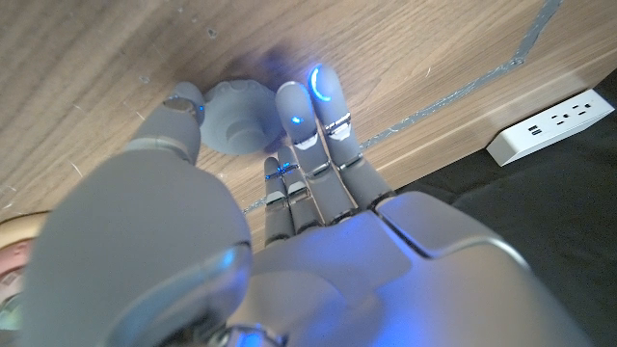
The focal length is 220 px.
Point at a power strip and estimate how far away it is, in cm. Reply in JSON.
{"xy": [536, 136], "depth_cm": 35.7}
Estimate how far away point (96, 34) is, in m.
0.096
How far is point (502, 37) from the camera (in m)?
0.183
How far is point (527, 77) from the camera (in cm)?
25.6
